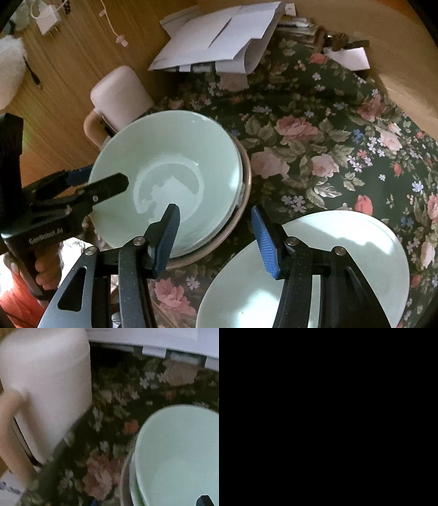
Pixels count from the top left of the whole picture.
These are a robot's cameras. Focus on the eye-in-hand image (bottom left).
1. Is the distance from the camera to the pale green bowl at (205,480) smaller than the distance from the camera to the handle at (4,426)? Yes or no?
no
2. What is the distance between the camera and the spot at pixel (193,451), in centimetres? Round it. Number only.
16
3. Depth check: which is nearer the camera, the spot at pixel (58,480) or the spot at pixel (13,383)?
spot at pixel (13,383)
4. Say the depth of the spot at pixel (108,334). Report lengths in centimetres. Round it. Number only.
22
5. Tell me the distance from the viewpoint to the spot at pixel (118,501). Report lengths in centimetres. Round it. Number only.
18
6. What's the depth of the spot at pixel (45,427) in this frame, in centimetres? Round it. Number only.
16
